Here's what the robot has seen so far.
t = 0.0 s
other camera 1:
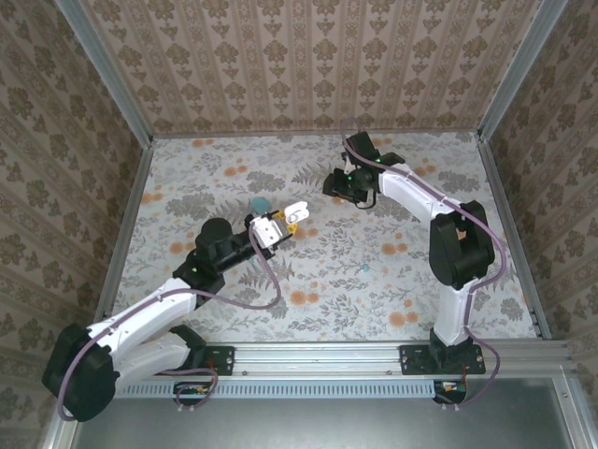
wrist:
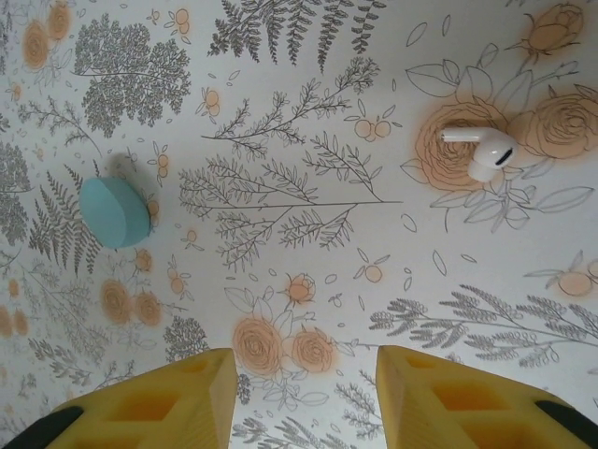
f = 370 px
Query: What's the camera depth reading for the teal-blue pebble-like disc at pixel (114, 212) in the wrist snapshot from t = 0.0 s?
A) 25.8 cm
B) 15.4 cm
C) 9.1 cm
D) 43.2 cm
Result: A)
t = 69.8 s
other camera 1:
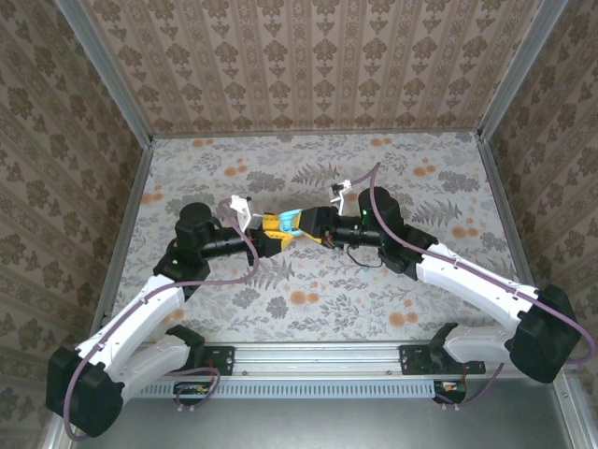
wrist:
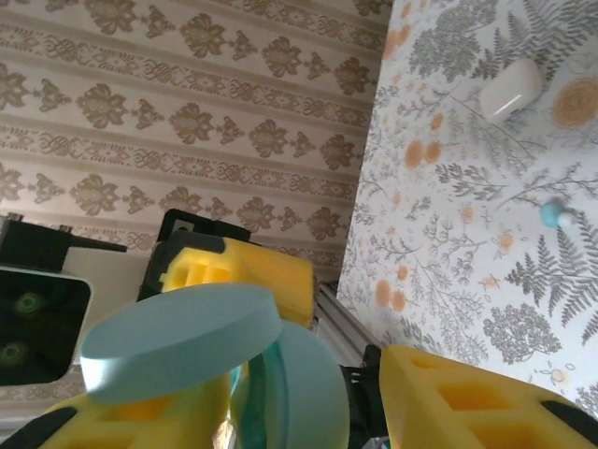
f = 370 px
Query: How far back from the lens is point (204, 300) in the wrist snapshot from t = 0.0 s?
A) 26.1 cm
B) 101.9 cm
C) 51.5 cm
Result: A)
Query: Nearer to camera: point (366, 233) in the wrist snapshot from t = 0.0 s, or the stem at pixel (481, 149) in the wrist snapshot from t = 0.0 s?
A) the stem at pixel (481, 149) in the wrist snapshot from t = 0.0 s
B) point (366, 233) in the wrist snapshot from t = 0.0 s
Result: A)
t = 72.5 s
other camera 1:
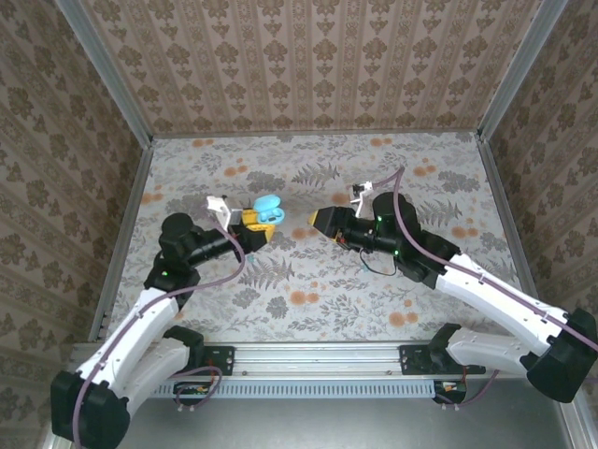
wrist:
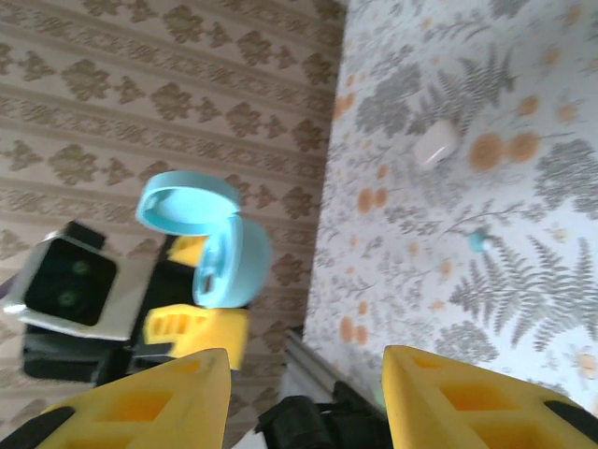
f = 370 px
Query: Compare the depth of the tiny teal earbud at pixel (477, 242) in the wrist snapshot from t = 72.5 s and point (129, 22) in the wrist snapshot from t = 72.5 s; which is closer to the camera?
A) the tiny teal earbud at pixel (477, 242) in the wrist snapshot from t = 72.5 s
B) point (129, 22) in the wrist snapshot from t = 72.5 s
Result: A)
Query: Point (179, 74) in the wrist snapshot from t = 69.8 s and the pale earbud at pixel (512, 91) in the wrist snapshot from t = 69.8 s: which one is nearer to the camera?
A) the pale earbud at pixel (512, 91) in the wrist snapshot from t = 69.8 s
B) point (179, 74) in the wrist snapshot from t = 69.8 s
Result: A)
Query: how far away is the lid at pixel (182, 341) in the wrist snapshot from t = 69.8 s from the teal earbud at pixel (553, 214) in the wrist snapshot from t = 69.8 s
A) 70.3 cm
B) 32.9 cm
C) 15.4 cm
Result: B)
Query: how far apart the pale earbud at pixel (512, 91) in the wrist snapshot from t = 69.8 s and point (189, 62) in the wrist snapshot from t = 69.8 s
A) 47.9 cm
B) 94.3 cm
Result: A)
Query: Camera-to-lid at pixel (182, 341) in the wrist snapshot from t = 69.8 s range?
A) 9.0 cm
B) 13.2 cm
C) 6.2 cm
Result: C)
